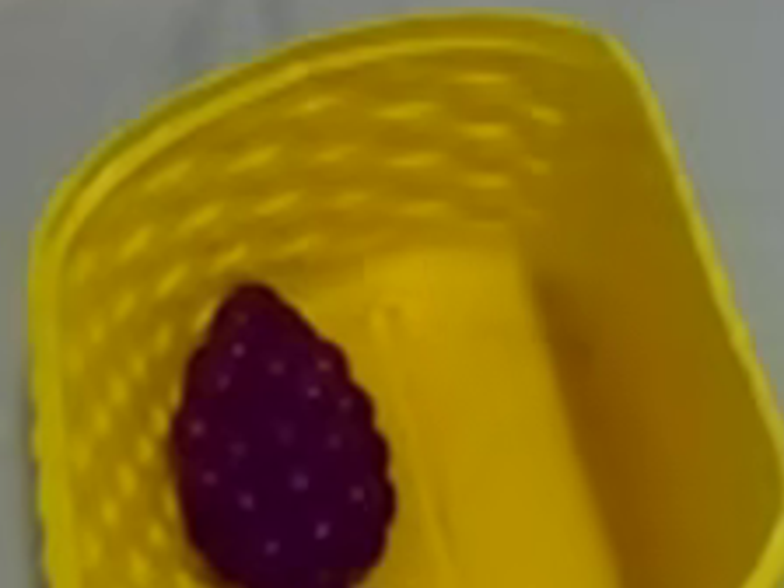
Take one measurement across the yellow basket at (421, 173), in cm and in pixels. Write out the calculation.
Actual size ≈ 19.8 cm
Edges: (40, 464), (764, 384)
Size in pixels = √((764 - 40)² + (464 - 384)²) = 728 px
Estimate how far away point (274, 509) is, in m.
0.41
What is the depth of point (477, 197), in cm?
47.0
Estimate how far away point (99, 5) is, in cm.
58.8
